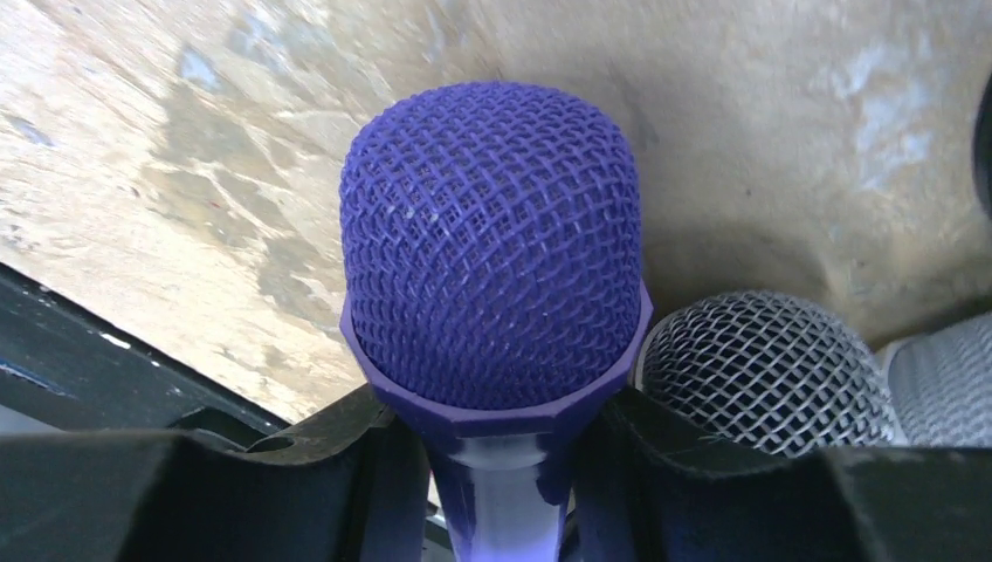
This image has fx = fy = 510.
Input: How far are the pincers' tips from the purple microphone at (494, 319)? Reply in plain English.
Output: Right now, the purple microphone at (494, 319) is 7.4 cm from the gripper tips.
